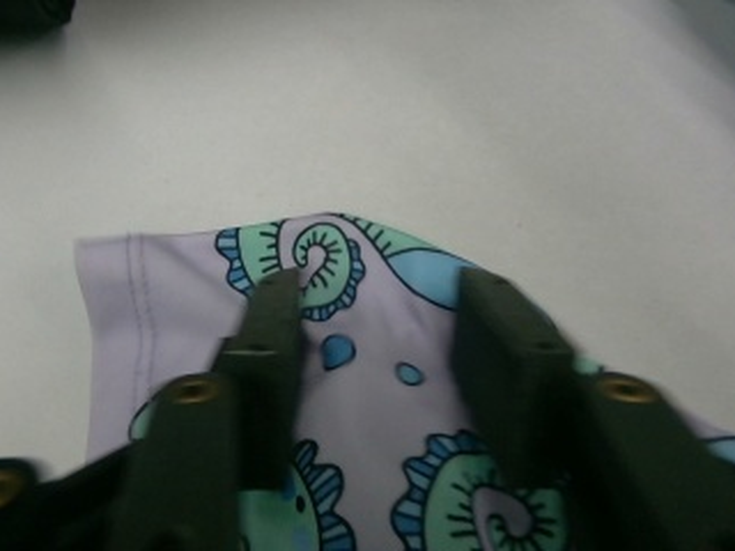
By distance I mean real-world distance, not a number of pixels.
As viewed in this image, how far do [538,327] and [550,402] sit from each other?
12mm

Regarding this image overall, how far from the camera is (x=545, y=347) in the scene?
7.5 centimetres

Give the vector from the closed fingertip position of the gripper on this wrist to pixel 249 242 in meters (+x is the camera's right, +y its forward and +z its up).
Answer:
(-0.031, 0.010, 0.017)

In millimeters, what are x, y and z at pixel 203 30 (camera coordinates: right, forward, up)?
(-55, 164, 82)

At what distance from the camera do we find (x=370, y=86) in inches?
6.20

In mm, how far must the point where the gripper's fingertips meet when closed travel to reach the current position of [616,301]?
68

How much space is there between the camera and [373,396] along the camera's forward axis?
0.10m

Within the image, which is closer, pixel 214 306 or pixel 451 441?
pixel 451 441

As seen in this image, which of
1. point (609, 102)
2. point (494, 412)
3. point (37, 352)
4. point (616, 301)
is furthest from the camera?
point (609, 102)

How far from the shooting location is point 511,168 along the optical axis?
0.15 metres

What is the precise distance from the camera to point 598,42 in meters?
0.17

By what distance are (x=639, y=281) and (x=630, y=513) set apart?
95mm

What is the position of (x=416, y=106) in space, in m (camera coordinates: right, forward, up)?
(0.015, 0.155, 0.052)

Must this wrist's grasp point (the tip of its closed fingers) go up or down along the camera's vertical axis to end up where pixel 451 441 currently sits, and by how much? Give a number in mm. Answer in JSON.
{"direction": "down", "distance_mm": 23}

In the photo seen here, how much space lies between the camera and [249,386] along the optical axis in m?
0.07

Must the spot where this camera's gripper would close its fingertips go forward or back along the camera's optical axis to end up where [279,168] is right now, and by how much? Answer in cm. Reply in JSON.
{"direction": "forward", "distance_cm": 3.4}

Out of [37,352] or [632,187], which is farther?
[632,187]

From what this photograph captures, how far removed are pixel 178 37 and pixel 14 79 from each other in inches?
2.13

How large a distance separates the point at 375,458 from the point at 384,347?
0.02 meters

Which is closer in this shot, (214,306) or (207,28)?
(214,306)

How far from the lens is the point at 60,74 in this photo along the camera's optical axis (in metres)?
0.15

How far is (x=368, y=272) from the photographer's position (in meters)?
0.11

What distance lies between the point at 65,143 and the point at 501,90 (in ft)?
0.45

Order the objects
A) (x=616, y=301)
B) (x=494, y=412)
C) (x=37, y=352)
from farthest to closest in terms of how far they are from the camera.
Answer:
(x=616, y=301) > (x=37, y=352) > (x=494, y=412)

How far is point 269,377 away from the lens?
0.07 meters

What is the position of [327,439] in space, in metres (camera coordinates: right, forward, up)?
(-0.008, 0.097, -0.032)

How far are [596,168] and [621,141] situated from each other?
1.3cm
